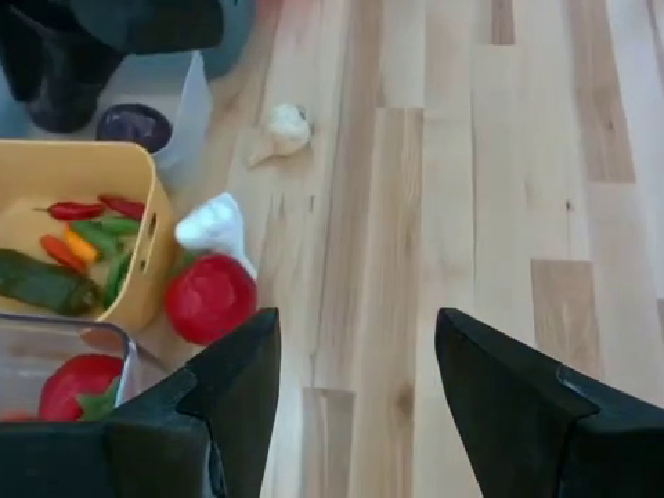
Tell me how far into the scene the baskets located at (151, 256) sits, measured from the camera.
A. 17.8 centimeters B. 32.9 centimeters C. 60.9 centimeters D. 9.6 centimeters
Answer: B
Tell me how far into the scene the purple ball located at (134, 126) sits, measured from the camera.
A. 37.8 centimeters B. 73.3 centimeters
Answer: A
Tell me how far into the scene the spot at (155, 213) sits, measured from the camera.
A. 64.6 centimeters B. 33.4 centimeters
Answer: B
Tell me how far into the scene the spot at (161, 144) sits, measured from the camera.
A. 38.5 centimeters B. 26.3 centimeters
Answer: A
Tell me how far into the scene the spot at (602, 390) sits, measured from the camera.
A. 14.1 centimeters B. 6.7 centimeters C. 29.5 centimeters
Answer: B
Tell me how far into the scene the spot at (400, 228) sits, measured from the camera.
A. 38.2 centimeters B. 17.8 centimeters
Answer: A
